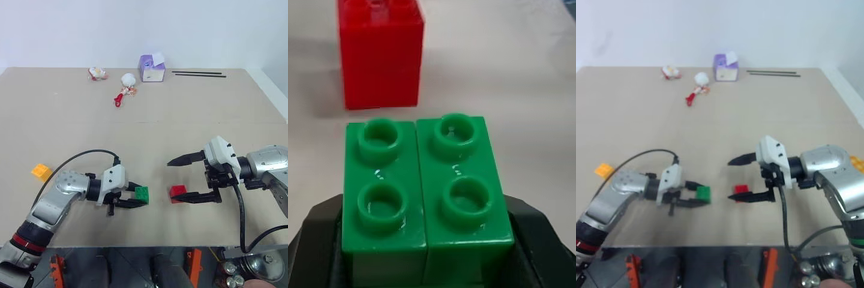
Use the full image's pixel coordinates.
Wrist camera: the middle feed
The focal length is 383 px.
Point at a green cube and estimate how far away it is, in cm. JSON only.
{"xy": [429, 202], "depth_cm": 7.7}
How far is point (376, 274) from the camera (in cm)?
7.9
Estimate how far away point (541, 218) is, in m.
0.08
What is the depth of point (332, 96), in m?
0.17
